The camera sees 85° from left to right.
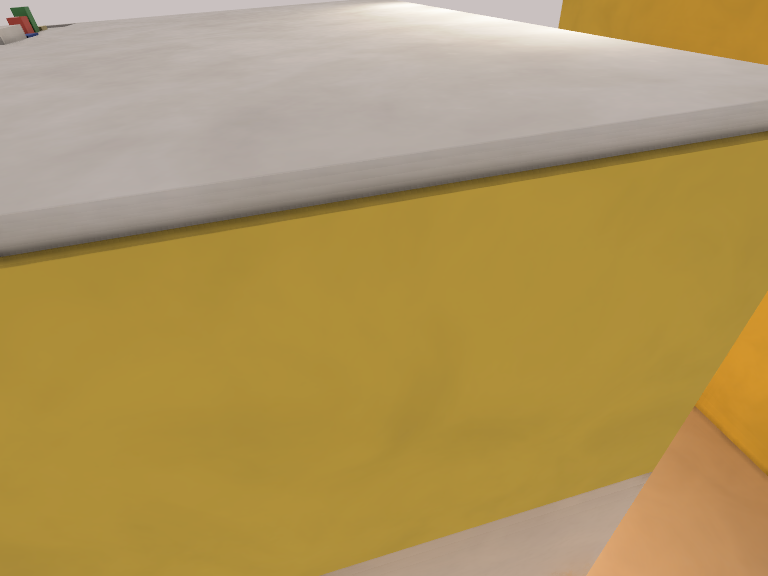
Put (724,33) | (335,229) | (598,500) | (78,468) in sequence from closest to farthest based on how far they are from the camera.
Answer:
(335,229)
(78,468)
(598,500)
(724,33)

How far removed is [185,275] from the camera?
52.4 centimetres

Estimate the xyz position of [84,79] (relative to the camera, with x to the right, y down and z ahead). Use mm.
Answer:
(-778, -541, 1090)

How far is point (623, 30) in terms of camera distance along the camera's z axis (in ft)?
10.360

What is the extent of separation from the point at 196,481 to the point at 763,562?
3194 millimetres

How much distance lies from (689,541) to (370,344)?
9.588ft

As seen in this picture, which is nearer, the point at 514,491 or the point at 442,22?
the point at 514,491

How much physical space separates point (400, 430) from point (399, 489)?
23.2 cm

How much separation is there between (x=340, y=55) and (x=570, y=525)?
65.14 inches

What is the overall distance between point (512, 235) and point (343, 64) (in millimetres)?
712

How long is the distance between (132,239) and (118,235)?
2.0 centimetres

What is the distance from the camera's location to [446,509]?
1106 millimetres

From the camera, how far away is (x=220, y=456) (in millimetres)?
746

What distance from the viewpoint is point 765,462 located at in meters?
2.747

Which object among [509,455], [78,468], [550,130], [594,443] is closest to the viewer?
[550,130]

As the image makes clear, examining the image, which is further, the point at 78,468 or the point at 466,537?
the point at 466,537

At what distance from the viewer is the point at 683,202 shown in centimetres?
66.9

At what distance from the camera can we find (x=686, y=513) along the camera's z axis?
259.9 centimetres

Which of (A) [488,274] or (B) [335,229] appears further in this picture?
(A) [488,274]

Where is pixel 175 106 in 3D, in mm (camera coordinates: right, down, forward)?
(-399, -347, 803)

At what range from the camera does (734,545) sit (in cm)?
244.7

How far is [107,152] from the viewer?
0.607 meters

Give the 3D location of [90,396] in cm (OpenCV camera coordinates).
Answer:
(-41.7, 15.4, 59.6)
